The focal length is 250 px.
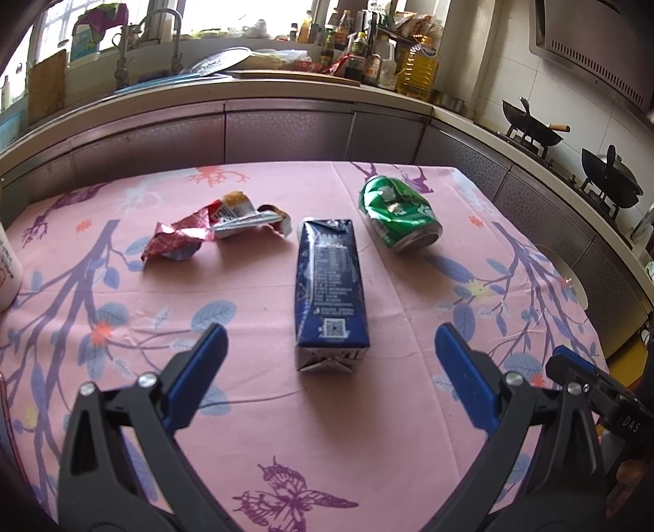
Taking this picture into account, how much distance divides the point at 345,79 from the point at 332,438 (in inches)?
34.95

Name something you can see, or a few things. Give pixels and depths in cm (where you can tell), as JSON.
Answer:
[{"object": "kitchen counter", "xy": [286, 88], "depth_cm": 50.4}, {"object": "dark blue drink carton", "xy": [330, 293], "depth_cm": 16.0}, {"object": "white container", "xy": [8, 270]}, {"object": "crushed green can", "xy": [399, 217], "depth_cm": 25.3}]

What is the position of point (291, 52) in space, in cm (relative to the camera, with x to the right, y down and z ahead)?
(-15.5, -81.7, 74.0)

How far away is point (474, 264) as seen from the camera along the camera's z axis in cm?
29.6

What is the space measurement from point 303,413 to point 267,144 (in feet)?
2.01

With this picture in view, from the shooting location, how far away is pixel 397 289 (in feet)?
0.80

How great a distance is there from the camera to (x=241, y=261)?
23.4 centimetres

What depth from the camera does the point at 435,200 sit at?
1.338 ft

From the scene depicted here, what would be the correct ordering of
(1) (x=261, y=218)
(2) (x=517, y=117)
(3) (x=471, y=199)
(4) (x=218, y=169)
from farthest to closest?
(2) (x=517, y=117) → (3) (x=471, y=199) → (4) (x=218, y=169) → (1) (x=261, y=218)

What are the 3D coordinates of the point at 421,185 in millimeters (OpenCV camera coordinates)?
(172, -139, 443)

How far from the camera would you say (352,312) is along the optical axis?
152mm

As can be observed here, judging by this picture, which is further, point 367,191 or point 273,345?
point 367,191

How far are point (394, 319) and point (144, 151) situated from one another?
0.57 meters

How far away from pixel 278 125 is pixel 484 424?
672mm

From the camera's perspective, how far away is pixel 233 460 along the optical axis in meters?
0.11

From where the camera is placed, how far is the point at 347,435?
14.1 centimetres

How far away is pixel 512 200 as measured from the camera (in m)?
0.68
